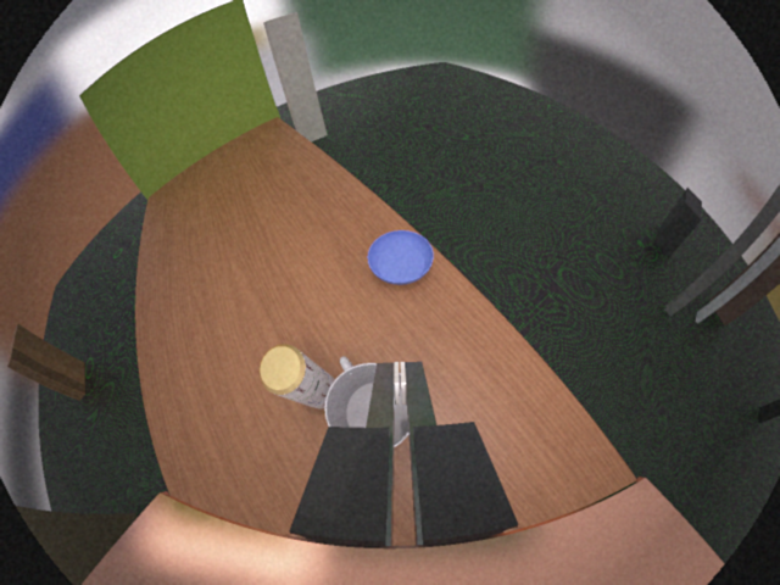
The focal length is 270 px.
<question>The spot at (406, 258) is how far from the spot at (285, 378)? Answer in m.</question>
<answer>0.291 meters</answer>
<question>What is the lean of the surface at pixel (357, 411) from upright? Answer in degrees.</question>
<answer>90°</answer>
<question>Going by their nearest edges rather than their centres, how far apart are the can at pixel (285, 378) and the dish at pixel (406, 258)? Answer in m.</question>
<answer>0.163 meters</answer>
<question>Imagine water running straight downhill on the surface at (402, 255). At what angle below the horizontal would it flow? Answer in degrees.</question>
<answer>0°</answer>
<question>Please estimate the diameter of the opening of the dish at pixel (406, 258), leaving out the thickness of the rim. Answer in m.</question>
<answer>0.105 meters</answer>
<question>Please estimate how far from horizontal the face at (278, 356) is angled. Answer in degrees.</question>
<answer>0°</answer>
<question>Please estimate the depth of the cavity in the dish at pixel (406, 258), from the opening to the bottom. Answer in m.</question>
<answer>0.023 meters</answer>
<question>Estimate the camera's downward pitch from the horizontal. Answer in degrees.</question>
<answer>60°</answer>
